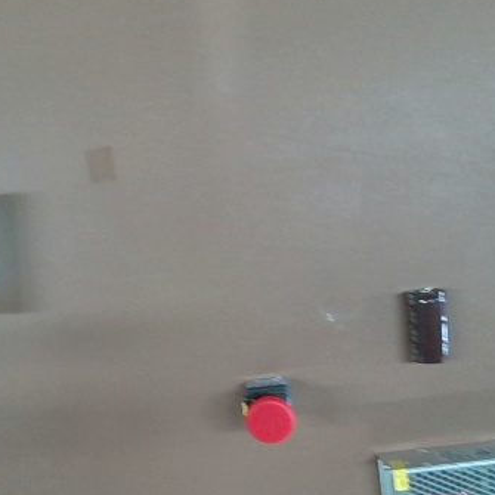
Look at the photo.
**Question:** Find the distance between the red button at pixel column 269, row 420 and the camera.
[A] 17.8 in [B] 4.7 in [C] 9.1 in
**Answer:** [A]

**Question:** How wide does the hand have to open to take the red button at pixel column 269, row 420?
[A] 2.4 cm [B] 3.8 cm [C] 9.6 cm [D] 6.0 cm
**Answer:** [B]

